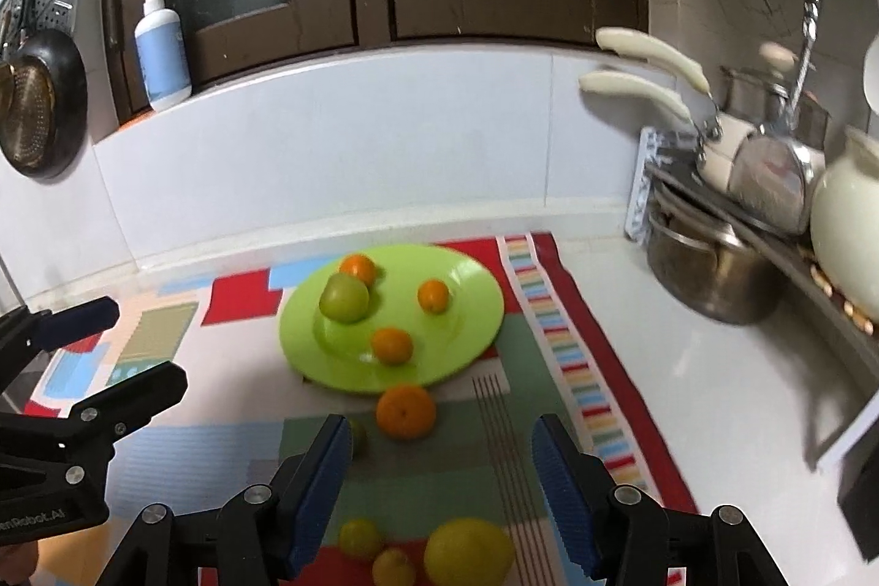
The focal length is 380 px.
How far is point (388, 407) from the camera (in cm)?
25.6
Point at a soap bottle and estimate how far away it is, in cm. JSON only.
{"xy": [165, 75], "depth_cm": 28.5}
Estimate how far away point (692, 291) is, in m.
0.35
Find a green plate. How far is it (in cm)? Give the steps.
Location: (329, 352)
Opposite edges: (279, 335), (502, 301)
Size in the image = √((502 − 279)² + (335 − 301)²) = 226 px
True size ≈ 21.8 cm
Depth = focal length × true size / size in the image = 380 × 21.8 / 226 = 36.7 cm
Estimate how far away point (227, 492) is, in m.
0.23
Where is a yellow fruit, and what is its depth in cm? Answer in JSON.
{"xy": [468, 556], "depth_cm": 16.4}
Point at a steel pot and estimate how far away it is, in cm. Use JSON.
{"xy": [697, 258], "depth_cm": 33.1}
